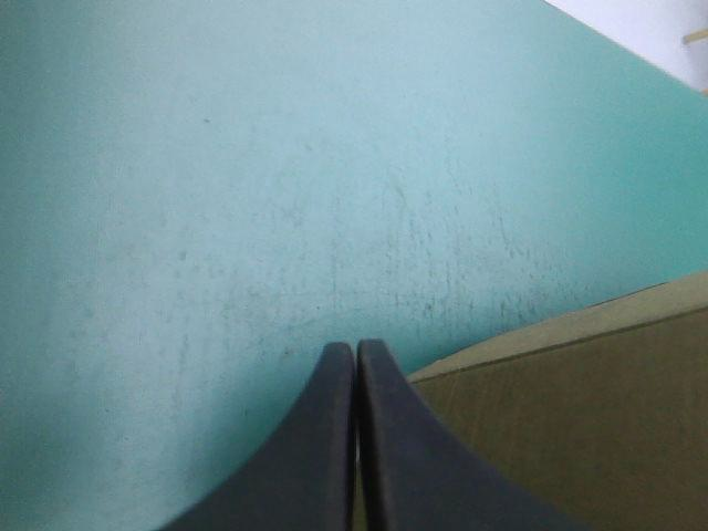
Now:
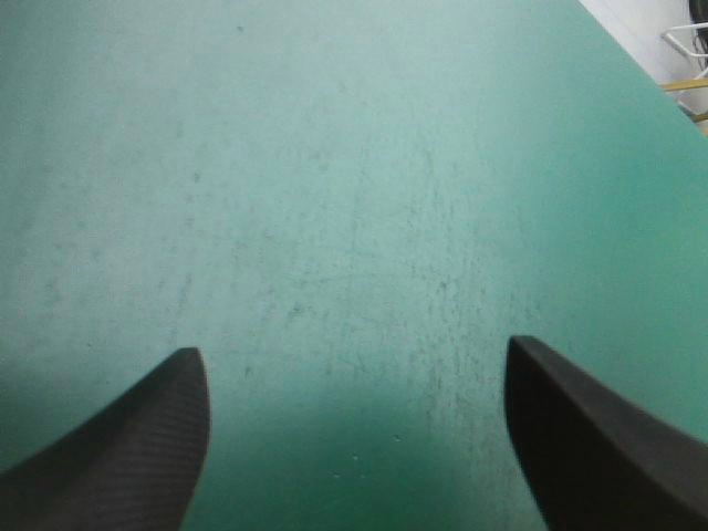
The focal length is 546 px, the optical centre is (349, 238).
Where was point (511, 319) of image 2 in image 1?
[503, 327]
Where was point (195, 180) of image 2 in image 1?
[181, 258]
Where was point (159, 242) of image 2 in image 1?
[156, 316]
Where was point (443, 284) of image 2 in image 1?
[428, 306]
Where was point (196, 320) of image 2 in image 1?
[195, 376]
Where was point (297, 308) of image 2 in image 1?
[286, 351]
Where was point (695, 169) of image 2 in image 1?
[703, 142]
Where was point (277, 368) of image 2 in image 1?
[273, 407]
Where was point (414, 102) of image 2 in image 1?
[380, 145]
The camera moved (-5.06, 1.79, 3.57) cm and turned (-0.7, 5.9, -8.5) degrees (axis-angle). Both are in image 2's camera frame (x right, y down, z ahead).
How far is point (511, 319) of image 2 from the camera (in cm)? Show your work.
Match in image 1: (503, 327)
Lens distortion: small
Without the rotation = (503, 327) rotated by (0.7, -5.9, 8.5) degrees = (430, 335)
Parallax in x = 430 − 511 = -81 px
Pixels from centre = 430 − 349 = 81 px
Depth = (focal length × move right − pixels from centre × move ahead) ÷ parallax = (546 × (-5.06) − 81 × 3.57) ÷ (-81) = (-2762.76 − 289.17) ÷ (-81) = -3051.93 ÷ (-81) = 37.7 cm
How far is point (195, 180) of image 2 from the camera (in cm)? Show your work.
Match in image 1: (181, 258)
Lens distortion: small
Without the rotation = (181, 258) rotated by (0.7, -5.9, 8.5) degrees = (117, 222)
Parallax in x = 117 − 195 = -78 px
Pixels from centre = 117 − 349 = -232 px
Depth = (focal length × move right − pixels from centre × move ahead) ÷ parallax = (546 × (-5.06) − (-232) × 3.57) ÷ (-78) = (-2762.76 − (-828.24)) ÷ (-78) = -1934.52 ÷ (-78) = 24.8 cm
